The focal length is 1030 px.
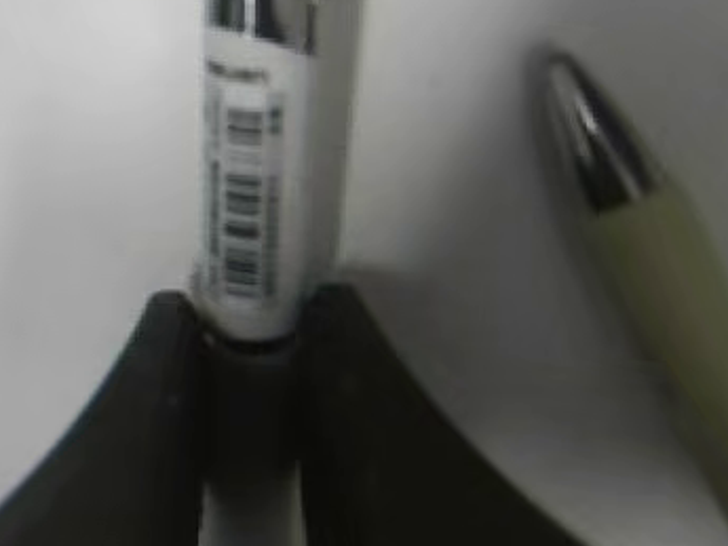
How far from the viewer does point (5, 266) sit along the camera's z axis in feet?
0.426

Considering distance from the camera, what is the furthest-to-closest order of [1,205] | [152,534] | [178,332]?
[1,205] → [178,332] → [152,534]

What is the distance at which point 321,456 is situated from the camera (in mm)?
101

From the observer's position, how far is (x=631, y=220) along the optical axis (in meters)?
0.113

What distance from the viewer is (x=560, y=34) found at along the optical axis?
0.110 m

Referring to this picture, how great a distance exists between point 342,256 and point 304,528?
0.105ft

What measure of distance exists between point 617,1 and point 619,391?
0.047 m

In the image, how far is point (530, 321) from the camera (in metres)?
0.127

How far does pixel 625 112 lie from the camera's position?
11.4 cm

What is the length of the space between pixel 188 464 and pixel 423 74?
4.9cm

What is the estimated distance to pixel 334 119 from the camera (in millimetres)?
117

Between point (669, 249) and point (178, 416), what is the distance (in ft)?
0.184

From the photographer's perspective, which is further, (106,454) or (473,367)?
(473,367)

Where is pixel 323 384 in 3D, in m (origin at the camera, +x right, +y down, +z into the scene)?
(-0.004, 0.010, 0.098)

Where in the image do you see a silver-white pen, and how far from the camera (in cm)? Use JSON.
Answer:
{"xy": [269, 106], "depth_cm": 10.0}

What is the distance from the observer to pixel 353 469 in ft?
0.277

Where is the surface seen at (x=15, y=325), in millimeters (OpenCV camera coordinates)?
(-45, 7, 134)

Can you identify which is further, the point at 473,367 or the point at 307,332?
the point at 473,367
